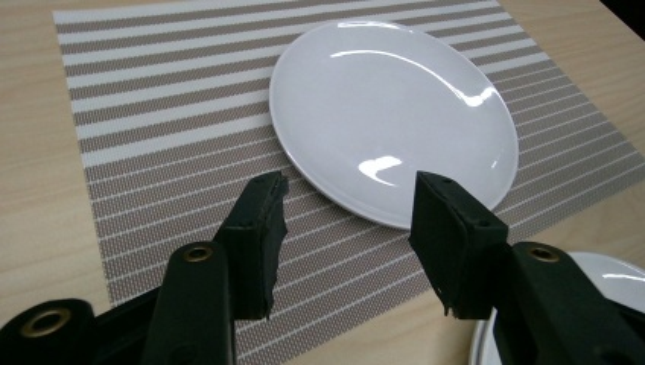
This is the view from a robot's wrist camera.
What is the depth value of pixel (75, 113)? Round it. Tell me briefly.

The picture puts pixel (75, 113) at a depth of 22 centimeters.

Ranking pixel (196, 187) and pixel (482, 93) by distance from the camera, which comes out farther? Use a full sentence.

Between pixel (196, 187) and pixel (482, 93), the one lying at greater depth is pixel (482, 93).

Determine whether pixel (154, 257) is positioned at a distance of less than 30 centimeters from the camera. True or false?

True.

please estimate depth for pixel (219, 111)
Round it. Use a full sentence.

Seen from the camera, pixel (219, 111) lies at a depth of 25 centimeters.

Based on this photo, what's the distance between pixel (204, 142) and pixel (219, 111)? Round it. Tell me briefly.

The distance of pixel (204, 142) from pixel (219, 111) is about 3 centimeters.

In the actual world, pixel (482, 93) is how far from pixel (75, 113)? Round it. Use a full sentence.

Taking depth into account, pixel (482, 93) and pixel (75, 113) are 32 centimeters apart.

how far away is pixel (204, 142) from the camera in this shot
Round it. Tell me briefly.

Along the camera's viewing axis, pixel (204, 142) is 23 centimeters out.

Is pixel (105, 193) less than 10 centimeters out from the lens? True or false?

False.

